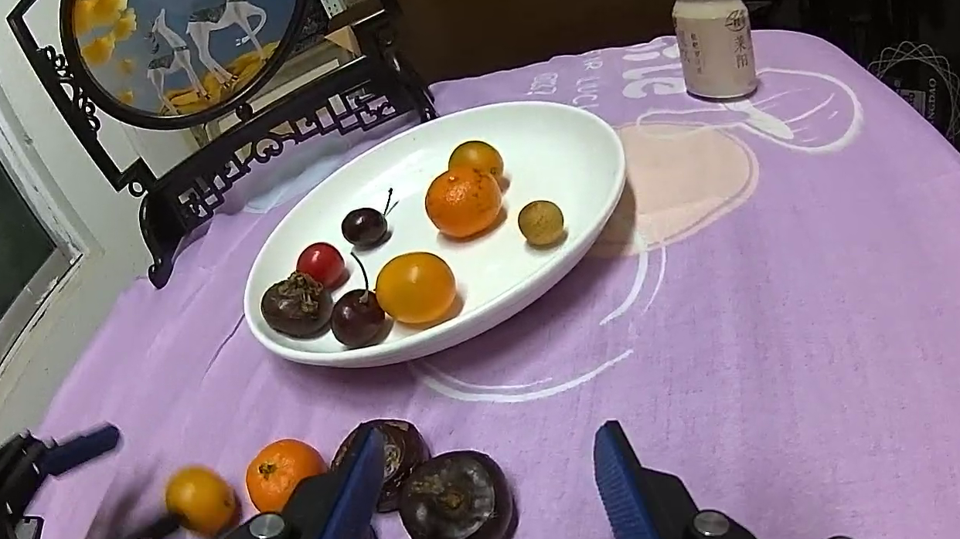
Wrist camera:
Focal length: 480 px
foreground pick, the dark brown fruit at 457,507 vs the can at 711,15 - the dark brown fruit
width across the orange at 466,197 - 5cm
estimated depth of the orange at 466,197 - 27cm
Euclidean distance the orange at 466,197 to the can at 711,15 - 24cm
